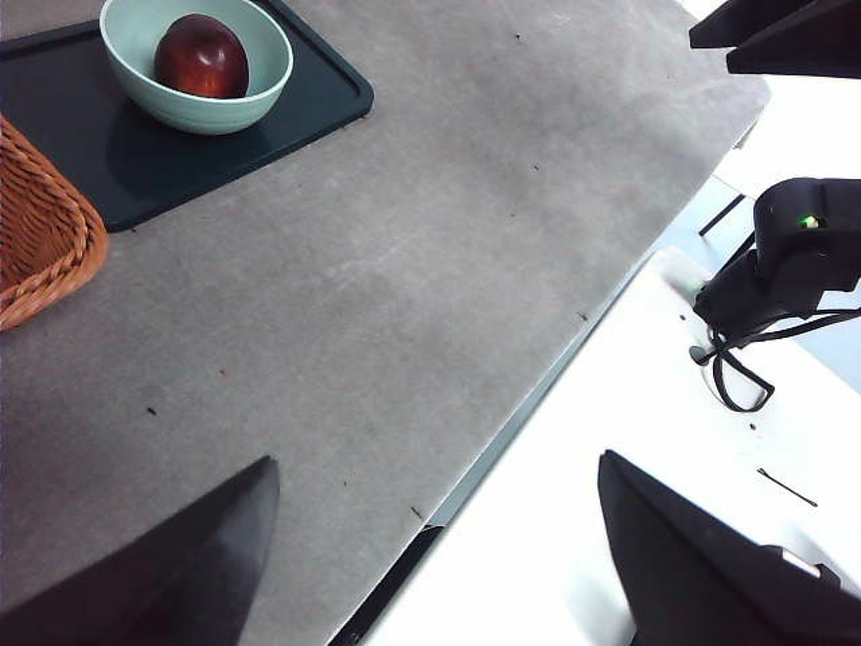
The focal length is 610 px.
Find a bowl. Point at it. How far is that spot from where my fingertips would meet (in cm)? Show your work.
Where the fingertips would meet: pixel (445, 470), depth ≈ 12.3 cm
Bowl: pixel (271, 74), depth ≈ 44.7 cm
Forward = object depth - fingertip depth = 44.7 - 12.3 = 32.4 cm
Right of the fingertips ≈ -12.4 cm
Down from the fingertips ≈ -21.1 cm
Total distance = sqrt(forward^2 + right^2 + down^2) = sqrt(32.4^2 + (-12.4)^2 + (-21.1)^2) = 40.6 cm
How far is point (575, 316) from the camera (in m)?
0.49
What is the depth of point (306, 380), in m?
0.38
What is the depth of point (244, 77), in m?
0.43
